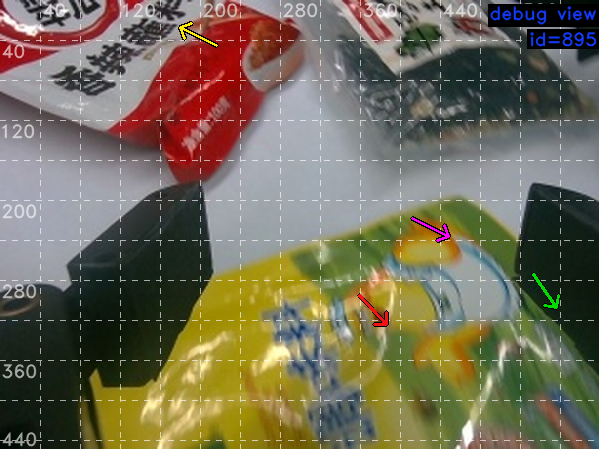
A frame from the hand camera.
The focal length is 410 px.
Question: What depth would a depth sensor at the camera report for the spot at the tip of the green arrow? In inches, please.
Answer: 3.3 inches.

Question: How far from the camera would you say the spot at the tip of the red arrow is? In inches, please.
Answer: 6.0 inches.

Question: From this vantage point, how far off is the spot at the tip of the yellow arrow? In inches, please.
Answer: 9.7 inches.

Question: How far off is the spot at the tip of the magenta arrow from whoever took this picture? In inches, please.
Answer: 7.2 inches.

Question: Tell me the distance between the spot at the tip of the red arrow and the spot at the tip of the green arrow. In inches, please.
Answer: 3.0 inches.

